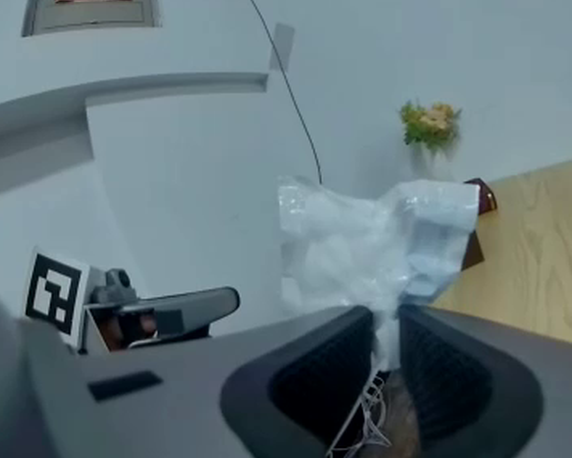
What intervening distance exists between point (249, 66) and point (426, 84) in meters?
0.695

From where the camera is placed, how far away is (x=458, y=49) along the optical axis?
44.6cm

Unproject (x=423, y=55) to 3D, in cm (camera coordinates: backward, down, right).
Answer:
(-53.3, -52.9, 38.1)

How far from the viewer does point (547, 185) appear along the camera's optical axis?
13.44 inches

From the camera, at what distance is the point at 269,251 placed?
0.889 metres

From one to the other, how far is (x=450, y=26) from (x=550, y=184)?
54.1cm

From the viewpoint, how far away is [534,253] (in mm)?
252

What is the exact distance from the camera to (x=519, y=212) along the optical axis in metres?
0.345

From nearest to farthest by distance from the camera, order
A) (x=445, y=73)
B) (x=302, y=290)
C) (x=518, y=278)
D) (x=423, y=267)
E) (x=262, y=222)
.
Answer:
1. (x=423, y=267)
2. (x=302, y=290)
3. (x=518, y=278)
4. (x=445, y=73)
5. (x=262, y=222)

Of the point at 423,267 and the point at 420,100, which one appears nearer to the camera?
the point at 423,267

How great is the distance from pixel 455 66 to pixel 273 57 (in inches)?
29.76

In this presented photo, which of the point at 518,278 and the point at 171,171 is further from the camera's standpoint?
the point at 171,171

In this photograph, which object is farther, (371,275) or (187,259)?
(187,259)

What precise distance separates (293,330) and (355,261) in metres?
0.045

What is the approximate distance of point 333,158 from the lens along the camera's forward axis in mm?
967

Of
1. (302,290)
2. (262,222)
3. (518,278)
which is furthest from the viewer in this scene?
(262,222)

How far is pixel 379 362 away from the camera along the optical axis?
0.355 ft

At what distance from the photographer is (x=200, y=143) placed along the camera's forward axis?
2.694 ft

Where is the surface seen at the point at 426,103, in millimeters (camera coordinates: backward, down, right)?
(-594, -388, 414)

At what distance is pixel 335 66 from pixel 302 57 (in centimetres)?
18.1

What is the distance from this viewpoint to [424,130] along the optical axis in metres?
0.553

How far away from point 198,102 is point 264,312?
0.749 meters

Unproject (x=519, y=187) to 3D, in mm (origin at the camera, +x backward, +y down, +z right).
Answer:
(-413, -86, 574)
